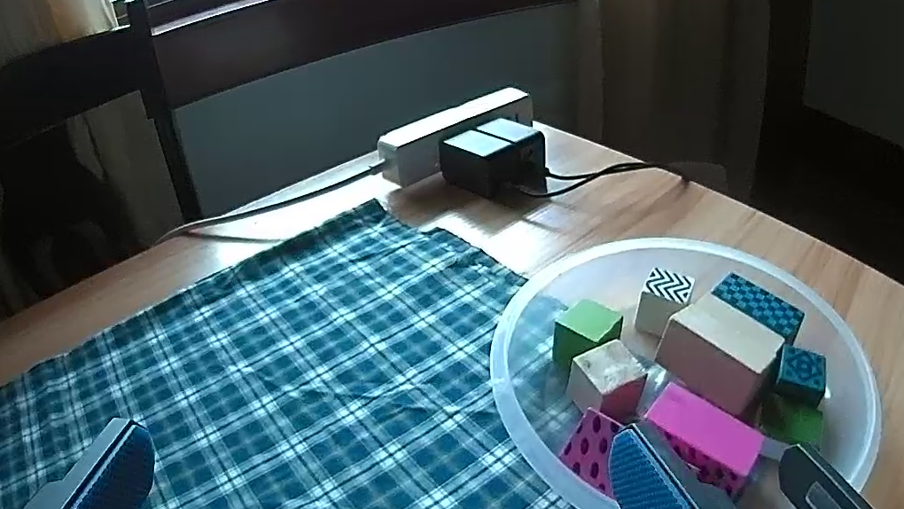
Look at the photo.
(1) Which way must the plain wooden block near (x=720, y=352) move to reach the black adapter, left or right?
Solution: Left.
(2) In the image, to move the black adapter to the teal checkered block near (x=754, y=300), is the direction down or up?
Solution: Down.
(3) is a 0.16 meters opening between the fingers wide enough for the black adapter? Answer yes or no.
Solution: Yes.
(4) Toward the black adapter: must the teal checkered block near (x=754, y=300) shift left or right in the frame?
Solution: Left.
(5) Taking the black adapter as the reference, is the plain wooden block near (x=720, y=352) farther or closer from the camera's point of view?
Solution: Closer.
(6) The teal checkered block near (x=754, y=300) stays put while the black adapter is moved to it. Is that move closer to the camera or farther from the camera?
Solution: Closer.
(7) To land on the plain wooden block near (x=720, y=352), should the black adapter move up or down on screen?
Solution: Down.
